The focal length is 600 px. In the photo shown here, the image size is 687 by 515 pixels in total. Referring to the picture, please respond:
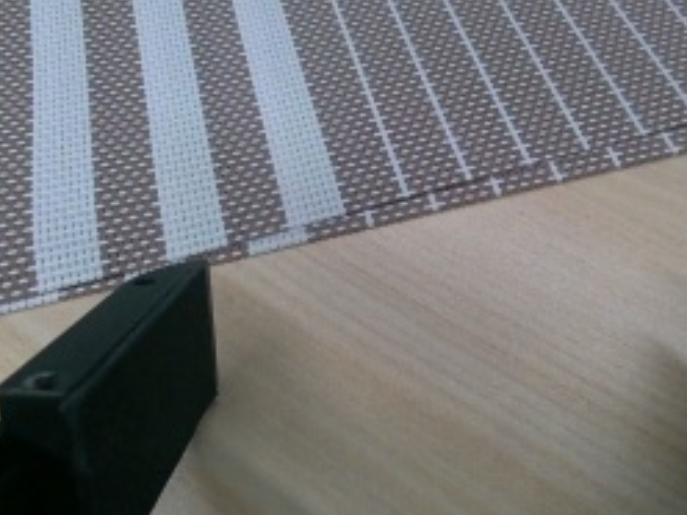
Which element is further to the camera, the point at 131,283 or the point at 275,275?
the point at 275,275

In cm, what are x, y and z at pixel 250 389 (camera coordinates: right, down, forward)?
(-1.5, 2.2, 10.4)

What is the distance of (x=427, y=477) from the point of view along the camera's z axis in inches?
3.74

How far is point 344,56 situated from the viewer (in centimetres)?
13.7

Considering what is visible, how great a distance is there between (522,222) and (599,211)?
16mm

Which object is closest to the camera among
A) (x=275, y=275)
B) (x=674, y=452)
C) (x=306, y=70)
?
(x=674, y=452)

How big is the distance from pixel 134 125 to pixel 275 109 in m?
0.030

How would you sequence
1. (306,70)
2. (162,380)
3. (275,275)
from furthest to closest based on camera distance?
(306,70) → (275,275) → (162,380)

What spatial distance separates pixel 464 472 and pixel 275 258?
5.1 centimetres

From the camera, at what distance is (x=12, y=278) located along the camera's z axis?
0.117 m

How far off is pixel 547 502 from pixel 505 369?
22 millimetres

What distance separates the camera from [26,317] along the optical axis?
114 millimetres

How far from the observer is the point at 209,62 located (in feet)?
0.455

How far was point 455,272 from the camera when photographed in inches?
4.36

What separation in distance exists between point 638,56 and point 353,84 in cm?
6.6

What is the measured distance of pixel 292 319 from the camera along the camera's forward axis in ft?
0.358

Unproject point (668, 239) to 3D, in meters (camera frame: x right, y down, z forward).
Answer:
(0.062, -0.003, 0.110)

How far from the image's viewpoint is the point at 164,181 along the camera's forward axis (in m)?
0.125

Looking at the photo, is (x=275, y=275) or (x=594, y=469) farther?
(x=275, y=275)

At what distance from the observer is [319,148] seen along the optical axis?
0.413ft

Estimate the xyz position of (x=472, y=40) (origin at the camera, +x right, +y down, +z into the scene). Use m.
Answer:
(0.030, -0.051, 0.137)

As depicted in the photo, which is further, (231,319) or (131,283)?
(231,319)
